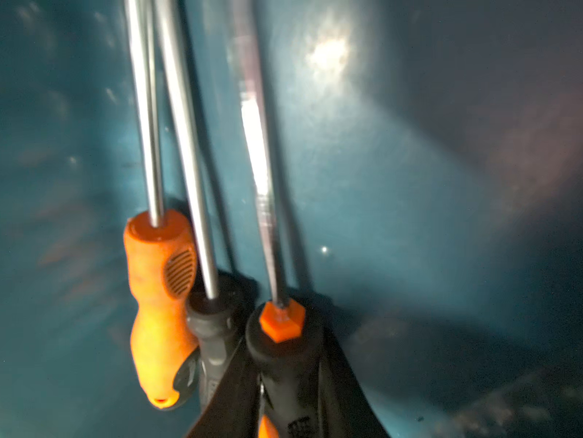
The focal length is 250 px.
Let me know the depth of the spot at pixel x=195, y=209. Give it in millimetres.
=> approx. 75 mm
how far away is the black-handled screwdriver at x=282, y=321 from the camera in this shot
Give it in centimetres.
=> approx. 7.6 cm
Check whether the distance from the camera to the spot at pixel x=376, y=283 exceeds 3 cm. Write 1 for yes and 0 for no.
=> 1
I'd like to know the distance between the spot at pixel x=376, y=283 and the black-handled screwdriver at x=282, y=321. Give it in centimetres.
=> approx. 3.0 cm
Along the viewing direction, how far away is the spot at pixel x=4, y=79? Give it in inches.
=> approx. 1.9 in
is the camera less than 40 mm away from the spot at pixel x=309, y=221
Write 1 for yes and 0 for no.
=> 0
